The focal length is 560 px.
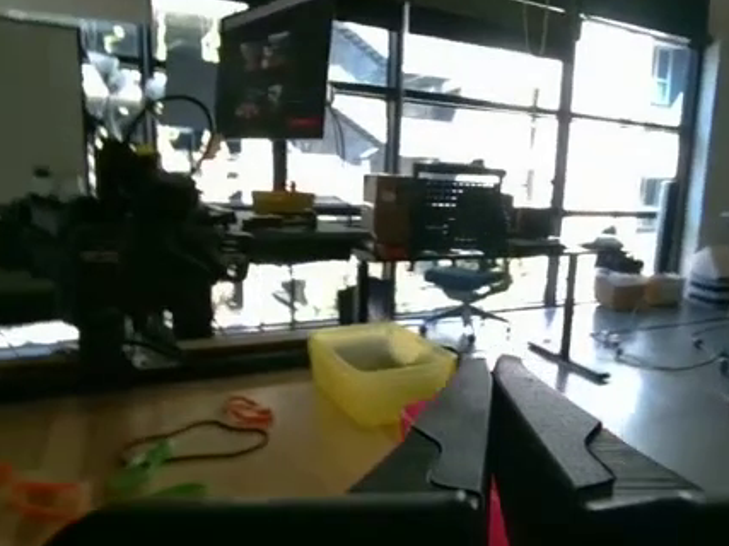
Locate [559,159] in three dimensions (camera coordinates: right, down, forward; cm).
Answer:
(154.2, -89.8, 424.3)

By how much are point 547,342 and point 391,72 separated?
205.6 centimetres

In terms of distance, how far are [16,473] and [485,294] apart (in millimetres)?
3129

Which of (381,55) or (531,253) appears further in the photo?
(381,55)

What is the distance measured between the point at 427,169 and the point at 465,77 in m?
1.444

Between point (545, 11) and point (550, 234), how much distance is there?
6.643ft

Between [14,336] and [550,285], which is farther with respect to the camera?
[550,285]

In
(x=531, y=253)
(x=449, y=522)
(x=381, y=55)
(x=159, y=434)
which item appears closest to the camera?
(x=449, y=522)

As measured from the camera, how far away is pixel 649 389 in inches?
113.14

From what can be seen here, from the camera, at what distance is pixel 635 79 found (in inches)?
169.48

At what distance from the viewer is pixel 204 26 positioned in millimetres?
3140

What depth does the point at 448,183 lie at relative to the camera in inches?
101.73

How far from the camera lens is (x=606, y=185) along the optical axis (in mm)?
4416

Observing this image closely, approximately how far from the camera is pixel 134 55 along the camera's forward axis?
316.2 cm

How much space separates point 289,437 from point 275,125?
38.16 inches

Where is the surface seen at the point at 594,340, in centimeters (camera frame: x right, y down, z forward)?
(163.0, 47.6, 373.5)

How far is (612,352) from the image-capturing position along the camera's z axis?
11.422ft

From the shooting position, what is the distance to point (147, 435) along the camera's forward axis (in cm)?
58.5

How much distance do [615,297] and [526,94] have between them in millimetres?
1818

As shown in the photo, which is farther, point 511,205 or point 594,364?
point 594,364

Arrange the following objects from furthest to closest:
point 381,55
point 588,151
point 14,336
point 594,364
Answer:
point 588,151
point 381,55
point 594,364
point 14,336

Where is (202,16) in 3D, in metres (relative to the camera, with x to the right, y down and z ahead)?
(-0.847, -1.369, 3.131)

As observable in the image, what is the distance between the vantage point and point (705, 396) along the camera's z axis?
2.745 meters
